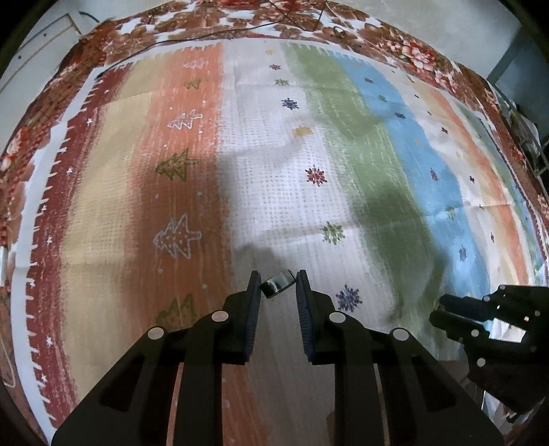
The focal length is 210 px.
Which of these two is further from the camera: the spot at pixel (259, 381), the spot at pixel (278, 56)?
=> The spot at pixel (278, 56).
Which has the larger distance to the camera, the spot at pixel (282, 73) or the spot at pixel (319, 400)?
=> The spot at pixel (282, 73).
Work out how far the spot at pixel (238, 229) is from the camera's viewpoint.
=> 16.7 centimetres.
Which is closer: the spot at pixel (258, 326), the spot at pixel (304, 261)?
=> The spot at pixel (258, 326).
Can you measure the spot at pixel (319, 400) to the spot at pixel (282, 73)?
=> 40.2 centimetres.
